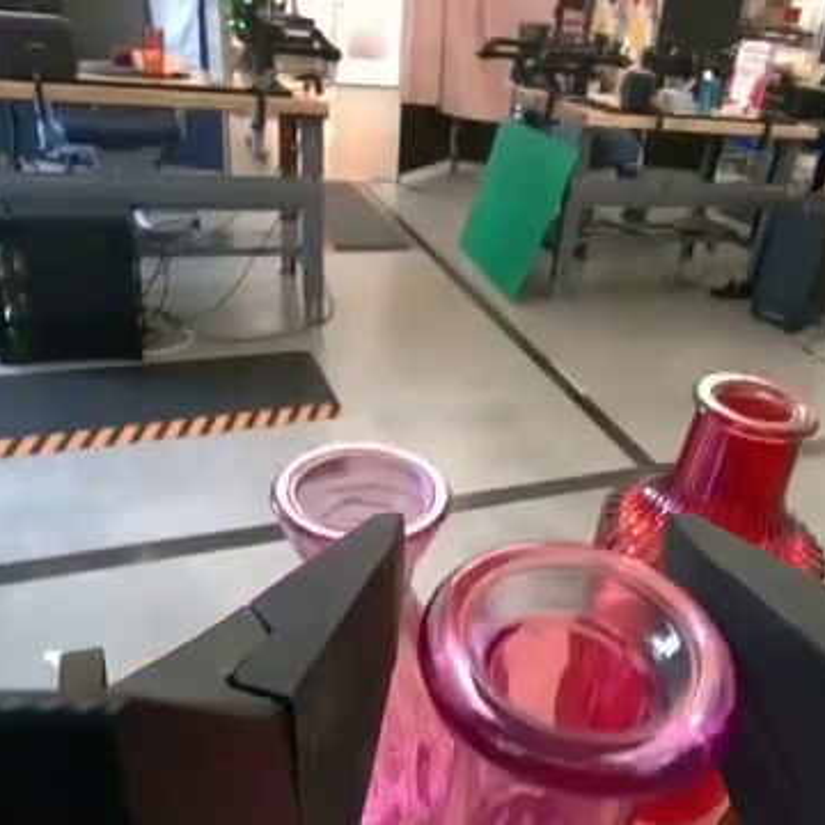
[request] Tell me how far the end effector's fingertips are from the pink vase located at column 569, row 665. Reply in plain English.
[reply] The fingertips are 2.4 centimetres from the pink vase located at column 569, row 665.
